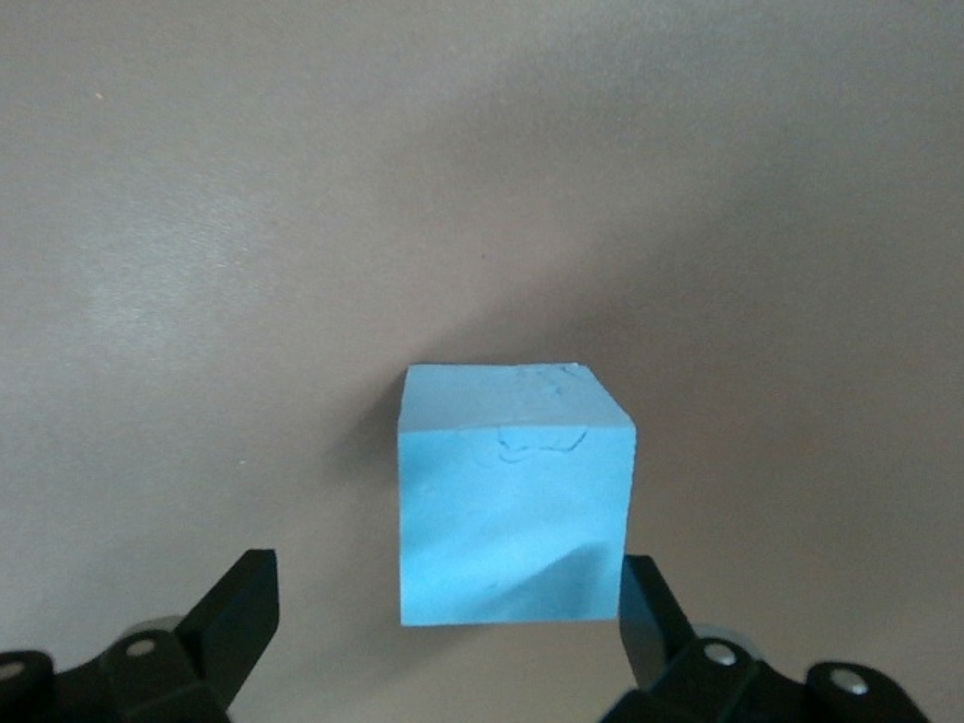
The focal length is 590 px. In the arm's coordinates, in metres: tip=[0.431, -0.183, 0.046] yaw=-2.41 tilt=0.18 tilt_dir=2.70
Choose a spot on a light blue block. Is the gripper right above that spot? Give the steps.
Light blue block: at (517, 455)
Going straight down, the gripper lands at: (450, 588)
Offset right in the picture ~ 0.018 m
Offset up in the picture ~ 0.044 m
Picture right, in the arm's axes = (cos(yaw), sin(yaw)) = (cos(-2.41), sin(-2.41)) = (-0.744, -0.668)
Picture up, in the arm's axes = (-sin(yaw), cos(yaw)) = (0.668, -0.744)
Move = offset right * picture right + offset up * picture up = 0.018 * (-0.744, -0.668) + 0.044 * (0.668, -0.744) = (0.016, -0.045) m
New position = tip + move = (0.431, -0.183) + (0.016, -0.045) = (0.447, -0.228) m
Distance to move = sqrt(0.016**2 + (-0.045)**2) = 0.048 m
Lined up (within 0.02 m)? 0.048 >= 0.02, so no
